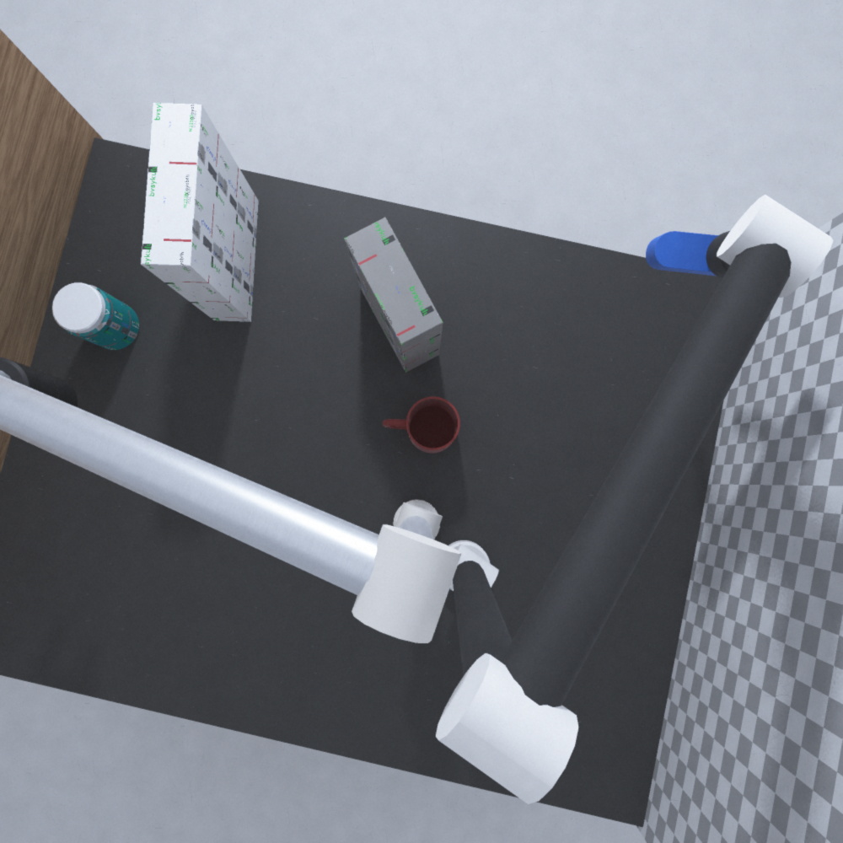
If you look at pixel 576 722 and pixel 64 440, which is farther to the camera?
pixel 64 440

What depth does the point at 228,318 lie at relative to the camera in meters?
1.054

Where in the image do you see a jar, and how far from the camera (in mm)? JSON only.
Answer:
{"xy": [95, 316], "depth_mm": 947}

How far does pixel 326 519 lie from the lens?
44.3cm

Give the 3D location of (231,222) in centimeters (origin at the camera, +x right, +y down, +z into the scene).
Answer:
(-26.7, -28.0, 94.8)

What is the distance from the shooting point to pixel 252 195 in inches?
41.45

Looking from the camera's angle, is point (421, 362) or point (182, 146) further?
point (421, 362)

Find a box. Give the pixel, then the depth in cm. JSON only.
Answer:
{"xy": [395, 294], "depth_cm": 85.0}

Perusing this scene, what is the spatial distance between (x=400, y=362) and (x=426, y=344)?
5.27 inches

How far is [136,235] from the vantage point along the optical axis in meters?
1.086

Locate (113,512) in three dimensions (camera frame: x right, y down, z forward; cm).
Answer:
(-47.8, 14.2, 104.8)

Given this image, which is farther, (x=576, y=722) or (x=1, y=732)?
(x=1, y=732)

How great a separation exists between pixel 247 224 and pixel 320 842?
140.3 centimetres

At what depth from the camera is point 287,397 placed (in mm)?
1063

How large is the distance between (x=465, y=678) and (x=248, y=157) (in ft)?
5.308

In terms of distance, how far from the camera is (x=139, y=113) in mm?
1740

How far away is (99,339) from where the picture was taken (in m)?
0.992

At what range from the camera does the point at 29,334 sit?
1.049m

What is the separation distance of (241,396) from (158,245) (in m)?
0.318
